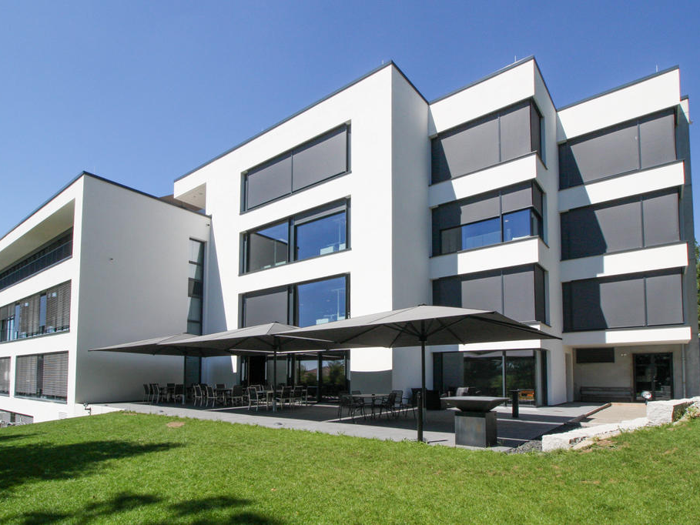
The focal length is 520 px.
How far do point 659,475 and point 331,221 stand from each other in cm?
1467

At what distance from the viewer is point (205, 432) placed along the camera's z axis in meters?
11.0

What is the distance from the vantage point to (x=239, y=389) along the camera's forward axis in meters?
18.3

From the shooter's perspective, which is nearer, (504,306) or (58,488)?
(58,488)

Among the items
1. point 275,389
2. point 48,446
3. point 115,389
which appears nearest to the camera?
point 48,446

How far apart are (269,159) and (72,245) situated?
364 inches

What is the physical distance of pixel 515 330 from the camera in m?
12.0

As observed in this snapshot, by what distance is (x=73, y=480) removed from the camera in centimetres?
756

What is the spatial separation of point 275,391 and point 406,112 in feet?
36.2

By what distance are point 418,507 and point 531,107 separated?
15704 millimetres

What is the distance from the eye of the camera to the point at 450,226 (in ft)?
64.6

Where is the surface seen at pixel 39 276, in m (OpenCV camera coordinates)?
(-14.66, 0.67, 24.32)

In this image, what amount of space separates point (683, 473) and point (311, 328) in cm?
838

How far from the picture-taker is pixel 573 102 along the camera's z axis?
20.7 meters

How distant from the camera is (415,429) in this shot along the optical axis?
11.8m

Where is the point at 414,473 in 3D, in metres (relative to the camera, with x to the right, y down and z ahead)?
(0.92, 3.01, 7.39)

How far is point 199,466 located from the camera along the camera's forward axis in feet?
26.1

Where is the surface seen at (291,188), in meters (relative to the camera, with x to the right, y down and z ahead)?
(-2.48, -3.15, 21.89)

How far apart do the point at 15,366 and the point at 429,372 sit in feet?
70.7

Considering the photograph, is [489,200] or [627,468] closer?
[627,468]

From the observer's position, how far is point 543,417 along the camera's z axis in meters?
14.1

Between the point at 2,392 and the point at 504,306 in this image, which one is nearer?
the point at 504,306

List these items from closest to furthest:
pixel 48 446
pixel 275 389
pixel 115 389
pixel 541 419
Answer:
pixel 48 446 < pixel 541 419 < pixel 275 389 < pixel 115 389
